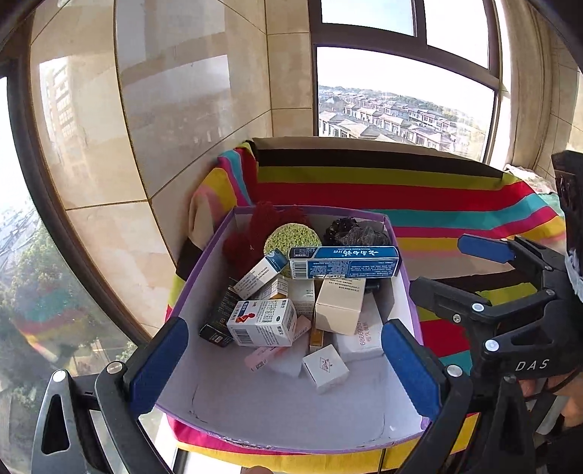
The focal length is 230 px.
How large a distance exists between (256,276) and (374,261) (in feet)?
0.431

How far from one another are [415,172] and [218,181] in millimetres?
479

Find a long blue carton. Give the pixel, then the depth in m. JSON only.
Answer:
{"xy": [344, 262], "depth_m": 0.243}

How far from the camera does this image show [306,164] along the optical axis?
53.3 cm

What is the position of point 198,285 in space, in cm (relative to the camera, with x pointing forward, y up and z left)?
(23.8, -5.3, 10.2)

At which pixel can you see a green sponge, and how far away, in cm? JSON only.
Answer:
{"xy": [288, 238], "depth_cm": 27.2}

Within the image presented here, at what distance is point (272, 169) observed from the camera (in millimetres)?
532

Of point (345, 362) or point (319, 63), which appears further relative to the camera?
point (319, 63)

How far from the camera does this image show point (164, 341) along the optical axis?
0.250ft

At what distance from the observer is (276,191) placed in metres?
0.538

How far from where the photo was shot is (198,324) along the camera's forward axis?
0.229 metres

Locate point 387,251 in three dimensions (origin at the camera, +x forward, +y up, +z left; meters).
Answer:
(0.245, -0.015, -0.108)

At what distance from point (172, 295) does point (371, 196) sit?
485mm

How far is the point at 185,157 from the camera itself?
26.4 centimetres

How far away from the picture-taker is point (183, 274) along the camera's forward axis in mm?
265

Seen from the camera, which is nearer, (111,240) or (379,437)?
(379,437)

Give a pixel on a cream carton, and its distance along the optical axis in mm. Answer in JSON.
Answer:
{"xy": [339, 307], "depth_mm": 230}

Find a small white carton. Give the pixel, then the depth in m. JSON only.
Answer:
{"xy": [325, 367], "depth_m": 0.213}

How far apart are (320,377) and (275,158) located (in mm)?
462

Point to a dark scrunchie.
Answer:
[356, 231]

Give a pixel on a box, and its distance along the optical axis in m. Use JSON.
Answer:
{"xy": [197, 282], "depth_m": 0.236}

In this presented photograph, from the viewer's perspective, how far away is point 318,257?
0.244 metres

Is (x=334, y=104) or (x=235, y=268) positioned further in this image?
(x=334, y=104)
